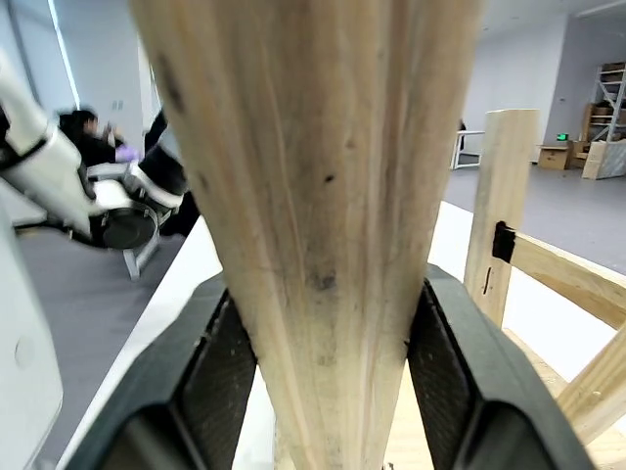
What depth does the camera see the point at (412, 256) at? 62 mm
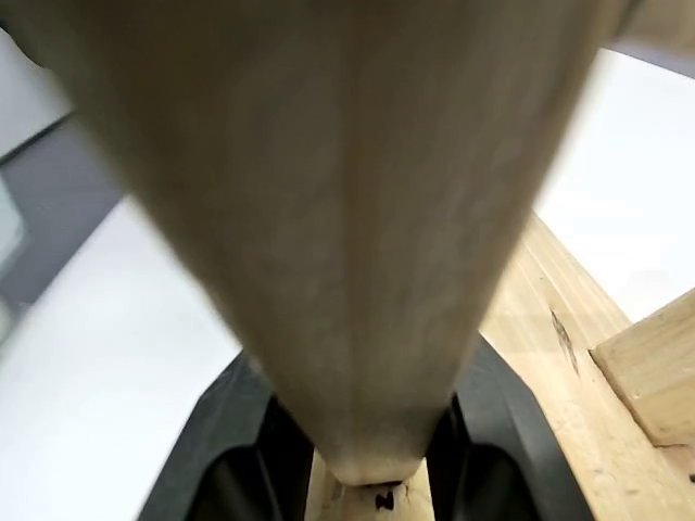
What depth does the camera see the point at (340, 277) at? 39 mm
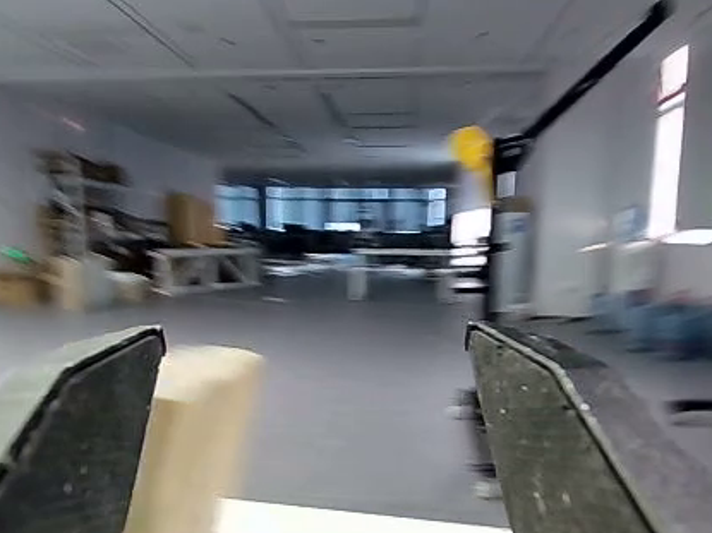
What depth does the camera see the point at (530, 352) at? 78 mm
